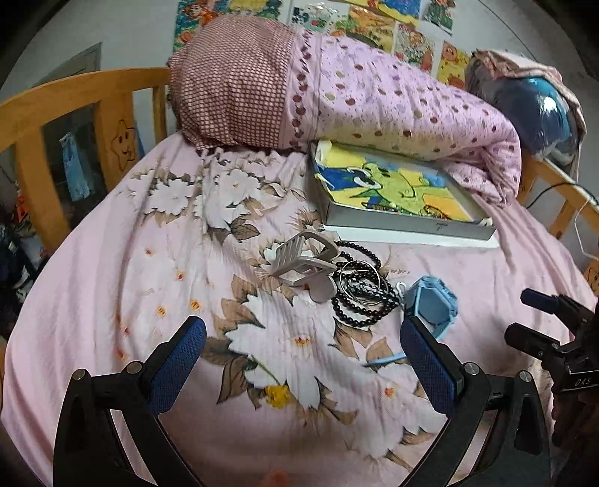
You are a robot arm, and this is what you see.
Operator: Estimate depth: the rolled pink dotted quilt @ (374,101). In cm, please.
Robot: Somewhere near 36.0 centimetres.
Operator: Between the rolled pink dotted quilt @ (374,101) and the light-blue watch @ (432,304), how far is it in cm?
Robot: About 38.3 centimetres, straight-line.
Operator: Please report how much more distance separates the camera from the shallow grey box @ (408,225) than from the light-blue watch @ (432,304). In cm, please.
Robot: Depth difference is 11.2 centimetres.
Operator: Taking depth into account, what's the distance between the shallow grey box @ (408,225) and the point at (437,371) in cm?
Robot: About 27.0 centimetres apart.
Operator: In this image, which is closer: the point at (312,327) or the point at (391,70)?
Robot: The point at (312,327), I think.
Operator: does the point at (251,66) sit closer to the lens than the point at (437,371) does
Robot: no
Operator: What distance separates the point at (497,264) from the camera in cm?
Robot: Around 28.3 centimetres.
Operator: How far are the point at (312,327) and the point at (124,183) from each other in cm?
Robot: Looks like 29.4 centimetres.
